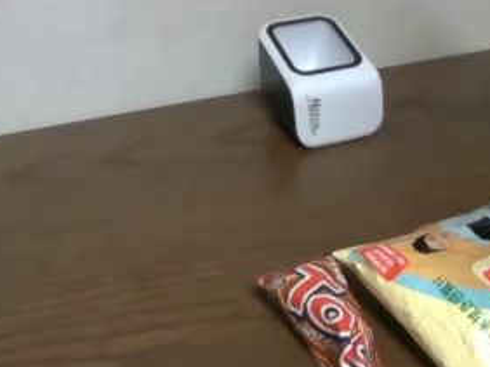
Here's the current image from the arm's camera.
**Question:** Which vertical rule-of-thirds line is the white barcode scanner farther from: left or right?
**Answer:** Left.

**Question:** Which side of the photo is the white barcode scanner on, right or left?
**Answer:** Right.

